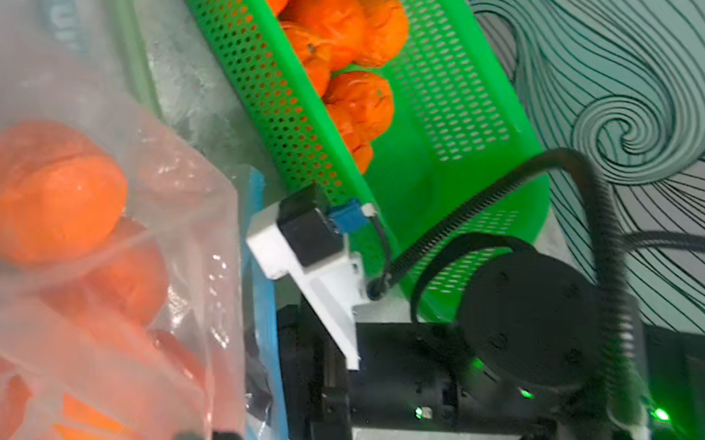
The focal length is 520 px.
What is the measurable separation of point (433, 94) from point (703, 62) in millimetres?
347

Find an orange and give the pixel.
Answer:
(44, 191)

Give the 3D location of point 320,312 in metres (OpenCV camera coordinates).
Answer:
(-0.019, 0.043, 0.278)

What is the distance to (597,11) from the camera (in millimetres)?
745

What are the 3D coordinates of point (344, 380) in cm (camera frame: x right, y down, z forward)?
(-0.8, 7.7, 29.2)

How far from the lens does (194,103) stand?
0.386m

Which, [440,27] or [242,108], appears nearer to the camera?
[242,108]

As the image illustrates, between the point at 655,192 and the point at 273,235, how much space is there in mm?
648

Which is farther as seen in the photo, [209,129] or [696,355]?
[209,129]

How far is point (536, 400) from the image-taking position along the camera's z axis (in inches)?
10.62

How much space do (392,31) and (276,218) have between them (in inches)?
10.60

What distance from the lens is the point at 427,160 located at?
0.585 meters

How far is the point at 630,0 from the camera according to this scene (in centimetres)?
72.4

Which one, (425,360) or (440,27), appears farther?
(440,27)

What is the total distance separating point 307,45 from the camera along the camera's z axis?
39.3 cm

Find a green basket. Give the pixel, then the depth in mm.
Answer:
(465, 103), 554 mm

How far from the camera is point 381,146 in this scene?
1.749 ft

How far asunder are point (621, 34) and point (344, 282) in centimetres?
61.4

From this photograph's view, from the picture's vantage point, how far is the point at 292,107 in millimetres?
375
